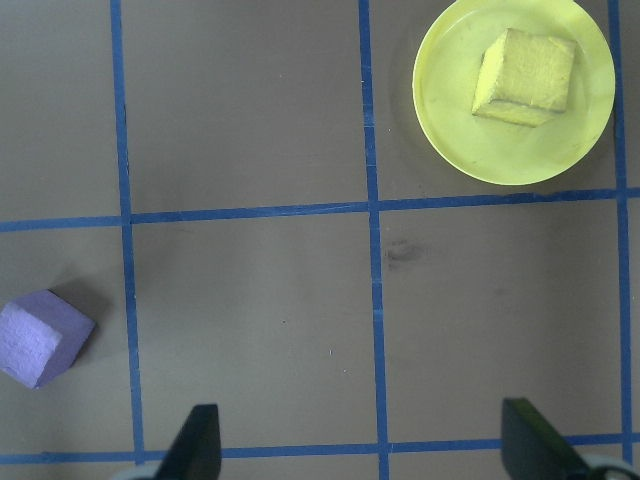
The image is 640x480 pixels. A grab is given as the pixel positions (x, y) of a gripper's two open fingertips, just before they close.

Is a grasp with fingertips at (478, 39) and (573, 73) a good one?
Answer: Yes

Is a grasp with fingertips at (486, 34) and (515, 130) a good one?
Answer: Yes

